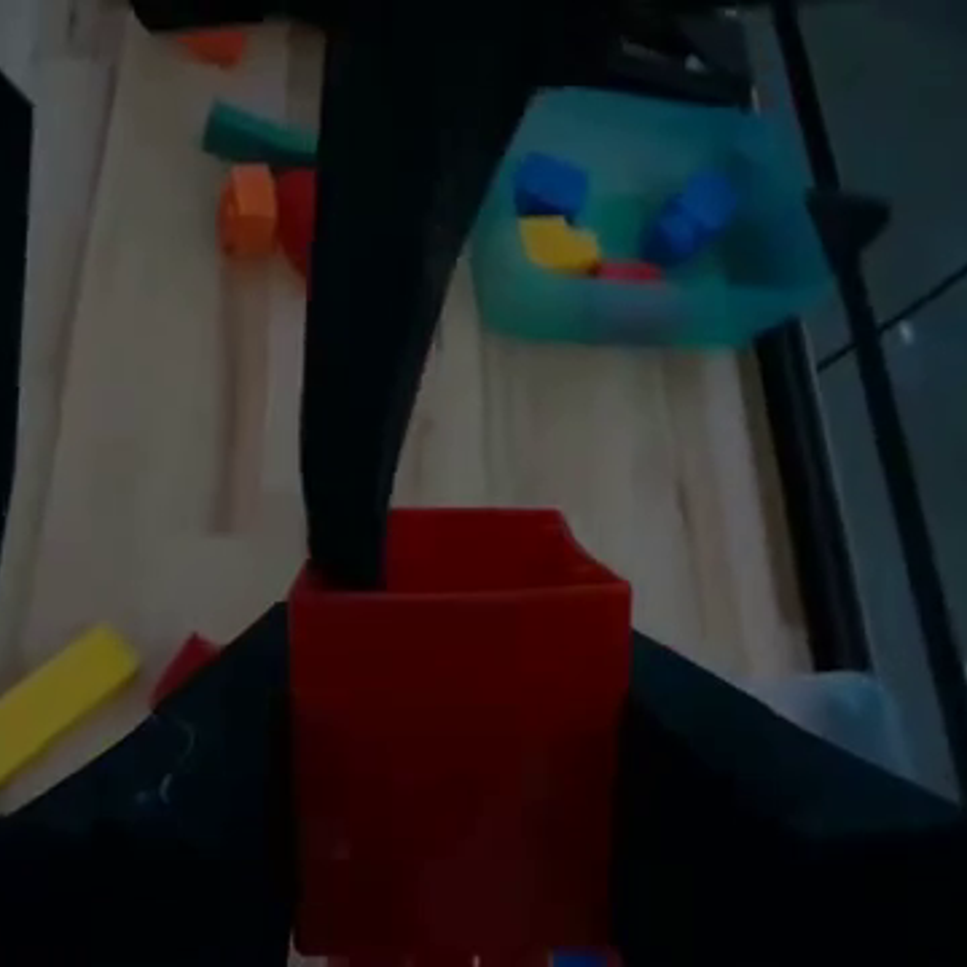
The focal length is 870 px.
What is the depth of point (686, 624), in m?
0.438
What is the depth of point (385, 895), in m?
0.085
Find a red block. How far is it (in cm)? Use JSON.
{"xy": [457, 705], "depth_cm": 8.0}
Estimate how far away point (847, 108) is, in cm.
205.0
